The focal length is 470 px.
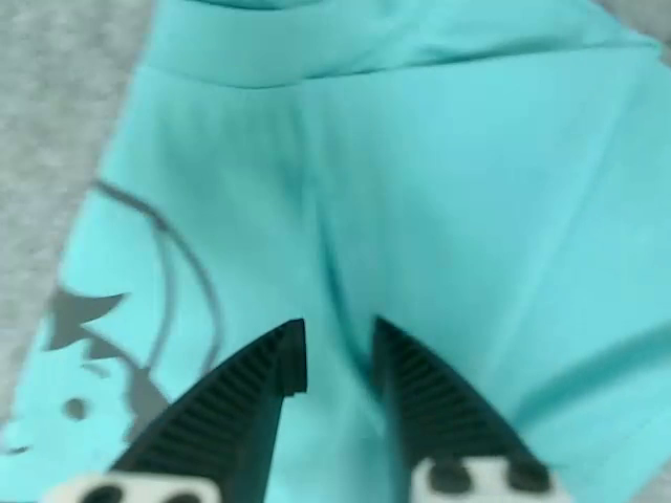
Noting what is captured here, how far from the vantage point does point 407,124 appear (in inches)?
5.83

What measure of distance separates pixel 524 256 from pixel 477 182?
27mm

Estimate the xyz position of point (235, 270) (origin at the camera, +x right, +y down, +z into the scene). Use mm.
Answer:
(-34, 6, 164)

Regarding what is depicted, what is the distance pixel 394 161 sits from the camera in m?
0.150

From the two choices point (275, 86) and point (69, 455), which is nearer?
point (275, 86)

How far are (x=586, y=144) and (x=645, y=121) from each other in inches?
0.66

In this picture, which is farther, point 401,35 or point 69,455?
point 69,455

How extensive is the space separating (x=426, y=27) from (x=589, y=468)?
148mm

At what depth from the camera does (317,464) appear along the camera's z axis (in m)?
0.166

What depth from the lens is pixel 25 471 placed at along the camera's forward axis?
18.7 centimetres

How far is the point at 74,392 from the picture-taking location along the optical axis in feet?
0.587

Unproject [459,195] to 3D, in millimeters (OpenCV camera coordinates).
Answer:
(39, -18, 148)

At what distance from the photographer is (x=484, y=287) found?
151 millimetres

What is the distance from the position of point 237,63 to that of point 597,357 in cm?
14.8

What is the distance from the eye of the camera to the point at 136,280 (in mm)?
170

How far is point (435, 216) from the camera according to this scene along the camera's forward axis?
0.150m

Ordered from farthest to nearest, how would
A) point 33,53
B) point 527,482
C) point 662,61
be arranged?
point 33,53 → point 662,61 → point 527,482

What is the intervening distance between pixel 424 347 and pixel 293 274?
5.7cm

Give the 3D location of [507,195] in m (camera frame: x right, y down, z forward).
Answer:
(0.054, -0.018, 0.146)

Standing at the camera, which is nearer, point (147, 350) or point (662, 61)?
point (662, 61)

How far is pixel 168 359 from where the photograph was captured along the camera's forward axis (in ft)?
0.563

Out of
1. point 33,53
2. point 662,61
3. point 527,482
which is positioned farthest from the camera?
point 33,53
